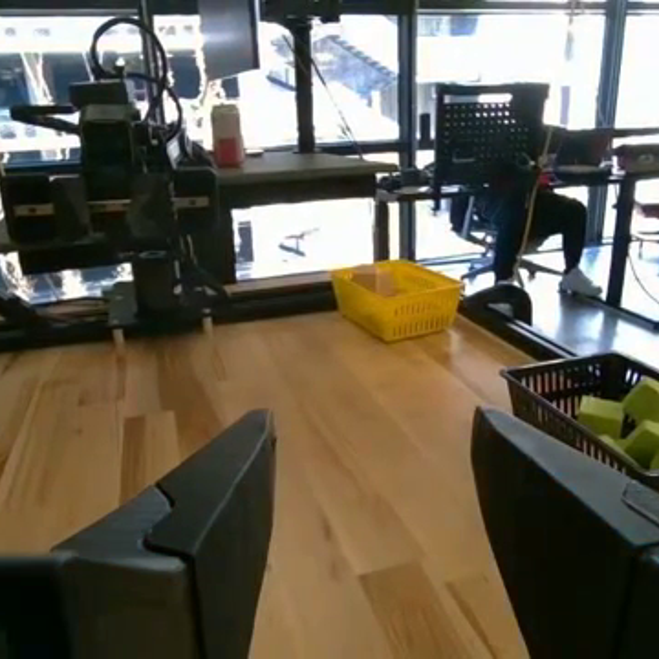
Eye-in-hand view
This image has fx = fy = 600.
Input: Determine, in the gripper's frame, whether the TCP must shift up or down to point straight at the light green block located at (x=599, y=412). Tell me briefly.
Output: You'd move down.
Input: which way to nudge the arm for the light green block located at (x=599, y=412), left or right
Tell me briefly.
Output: Easy: right.
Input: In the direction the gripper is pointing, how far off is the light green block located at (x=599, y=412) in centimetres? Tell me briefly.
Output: The light green block located at (x=599, y=412): 29.1 cm.
